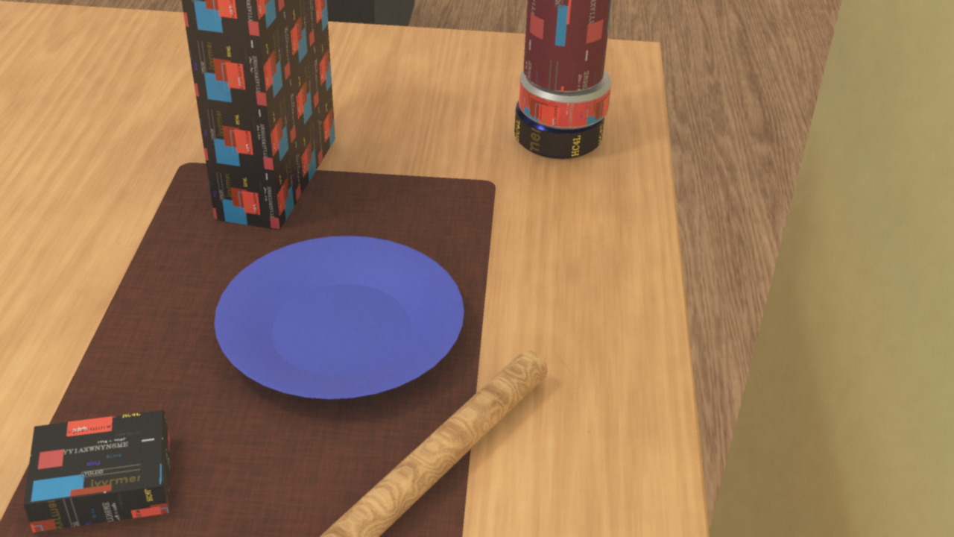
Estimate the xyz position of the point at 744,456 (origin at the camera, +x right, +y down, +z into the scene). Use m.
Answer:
(0.372, 0.262, 1.535)

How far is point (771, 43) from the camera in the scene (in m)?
3.30

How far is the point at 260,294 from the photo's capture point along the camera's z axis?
2.807ft

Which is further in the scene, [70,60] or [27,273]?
[70,60]

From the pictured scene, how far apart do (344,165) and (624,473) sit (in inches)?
16.82

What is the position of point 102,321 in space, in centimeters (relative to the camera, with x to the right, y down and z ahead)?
(-28.7, 4.0, 84.5)

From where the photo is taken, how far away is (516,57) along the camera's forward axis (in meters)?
1.20

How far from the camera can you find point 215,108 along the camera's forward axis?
2.877 feet

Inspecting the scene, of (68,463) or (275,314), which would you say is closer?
(68,463)

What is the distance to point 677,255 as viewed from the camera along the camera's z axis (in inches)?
36.60

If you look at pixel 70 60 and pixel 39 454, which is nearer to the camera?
pixel 39 454

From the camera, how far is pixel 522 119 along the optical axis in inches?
40.72

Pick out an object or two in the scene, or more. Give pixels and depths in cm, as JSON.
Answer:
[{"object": "box", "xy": [98, 470], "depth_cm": 69.4}]

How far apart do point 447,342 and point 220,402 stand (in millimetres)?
167

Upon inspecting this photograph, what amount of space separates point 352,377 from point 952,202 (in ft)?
1.54

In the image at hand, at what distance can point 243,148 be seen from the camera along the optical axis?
2.936ft

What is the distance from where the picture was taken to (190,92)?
1.12 m

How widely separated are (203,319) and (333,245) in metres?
0.12
